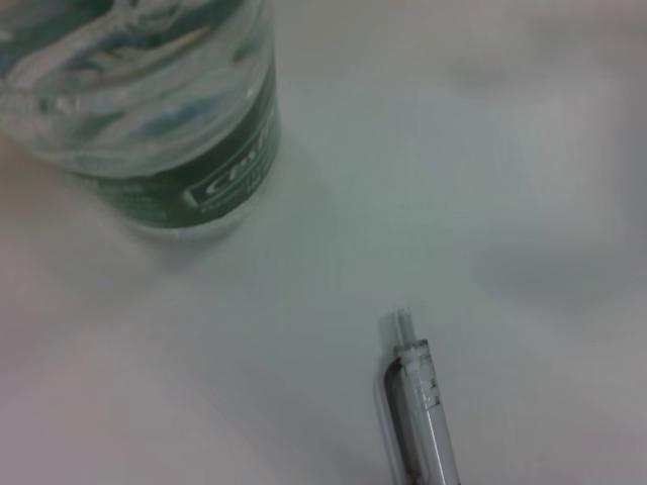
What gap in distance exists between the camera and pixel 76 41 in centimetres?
8.6

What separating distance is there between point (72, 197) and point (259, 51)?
0.114m

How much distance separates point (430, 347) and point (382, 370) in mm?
17

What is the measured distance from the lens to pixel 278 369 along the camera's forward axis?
196 millimetres

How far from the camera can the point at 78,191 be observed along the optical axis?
0.669 feet

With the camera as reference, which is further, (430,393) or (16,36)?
(430,393)

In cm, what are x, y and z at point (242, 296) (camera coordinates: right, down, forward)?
(-2.4, 1.7, 19.9)

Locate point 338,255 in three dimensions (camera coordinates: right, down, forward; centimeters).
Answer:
(0.7, 0.3, 20.2)

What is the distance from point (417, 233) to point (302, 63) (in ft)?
0.233

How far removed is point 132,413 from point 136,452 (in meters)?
0.012

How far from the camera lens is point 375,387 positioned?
19.5cm

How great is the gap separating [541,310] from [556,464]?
47 millimetres

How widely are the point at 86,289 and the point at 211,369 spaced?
0.048 m

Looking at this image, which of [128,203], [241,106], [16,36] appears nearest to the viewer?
[16,36]

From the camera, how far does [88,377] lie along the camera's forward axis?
7.65 inches

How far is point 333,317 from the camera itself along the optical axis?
0.199 m

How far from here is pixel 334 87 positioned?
0.212 metres

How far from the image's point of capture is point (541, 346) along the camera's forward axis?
19.9 cm

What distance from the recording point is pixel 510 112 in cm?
21.2

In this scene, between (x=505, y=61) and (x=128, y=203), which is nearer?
(x=128, y=203)

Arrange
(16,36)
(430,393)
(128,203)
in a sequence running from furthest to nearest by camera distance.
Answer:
(430,393) → (128,203) → (16,36)

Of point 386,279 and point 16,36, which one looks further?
point 386,279

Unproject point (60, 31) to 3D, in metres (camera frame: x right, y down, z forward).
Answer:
(-0.035, -0.029, 0.084)
